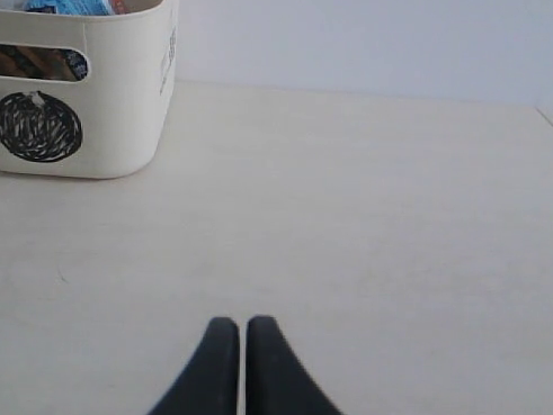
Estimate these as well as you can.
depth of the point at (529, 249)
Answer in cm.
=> Roughly 45.2 cm
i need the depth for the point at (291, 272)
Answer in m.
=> Roughly 0.399 m
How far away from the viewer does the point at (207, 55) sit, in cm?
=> Roughly 63.9 cm
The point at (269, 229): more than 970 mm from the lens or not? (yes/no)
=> No
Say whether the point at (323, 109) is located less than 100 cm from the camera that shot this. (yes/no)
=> Yes
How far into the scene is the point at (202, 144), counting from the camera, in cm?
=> Roughly 53.9 cm
